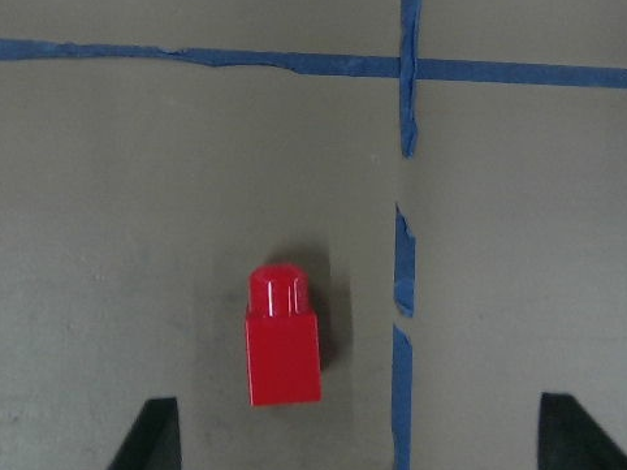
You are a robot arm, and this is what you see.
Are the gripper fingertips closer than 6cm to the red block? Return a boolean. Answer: false
